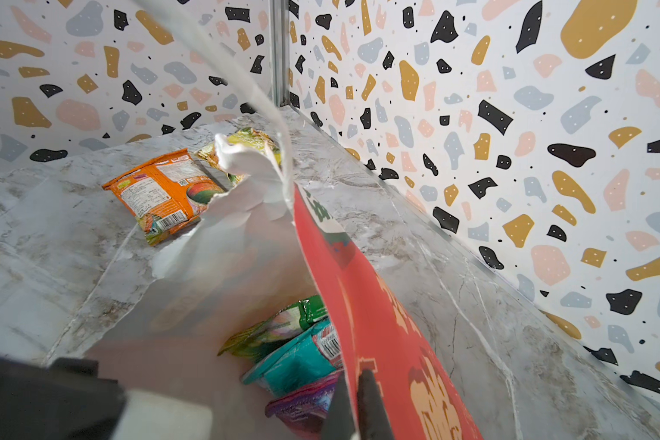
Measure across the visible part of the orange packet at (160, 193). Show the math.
Actual size ≈ 12.0 cm
Edges: (135, 215), (196, 164)
Size in pixels = √((196 − 135)² + (215 − 164)²) = 80 px
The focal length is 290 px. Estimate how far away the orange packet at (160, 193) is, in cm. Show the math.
Depth = focal length × actual size ÷ size in pixels = 290 × 12.0 ÷ 80 = 43.5 cm
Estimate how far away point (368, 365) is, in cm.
9.0
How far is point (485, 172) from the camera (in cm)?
46.4
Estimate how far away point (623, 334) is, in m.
0.401
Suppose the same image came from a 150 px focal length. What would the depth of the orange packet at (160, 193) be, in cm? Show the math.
Depth = focal length × actual size ÷ size in pixels = 150 × 12.0 ÷ 80 = 22.5 cm
